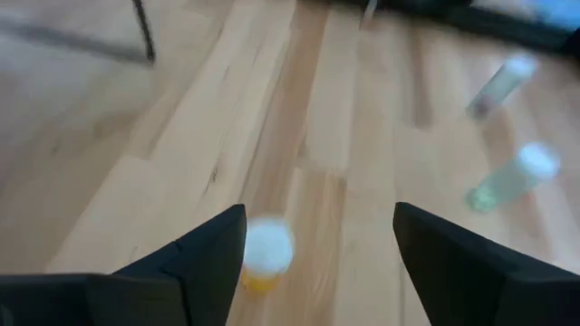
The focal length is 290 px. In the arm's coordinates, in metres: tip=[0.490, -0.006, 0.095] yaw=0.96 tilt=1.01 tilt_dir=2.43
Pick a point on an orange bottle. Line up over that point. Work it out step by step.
Orange bottle: pixel (264, 256)
Spot straight below the gripper: (282, 289)
Gap right in the image: about -0.018 m
Gap up in the image: about -0.003 m
Image right, in the arm's axes = (cos(yaw), sin(yaw)) = (cos(0.96), sin(0.96)) = (0.574, 0.819)
Image up, in the arm's axes = (-sin(yaw), cos(yaw)) = (-0.819, 0.574)
Move = gap right * image right + gap up * image up = -0.018 * (0.574, 0.819) + (-0.003) * (-0.819, 0.574) = (-0.008, -0.016) m
New position = tip + move = (0.490, -0.006) + (-0.008, -0.016) = (0.482, -0.022) m
Length of the move = sqrt((-0.008)^2 + (-0.016)^2) = 0.018 m
Lined up to begin with (within 0.02 m)? 0.018 < 0.02, so yes
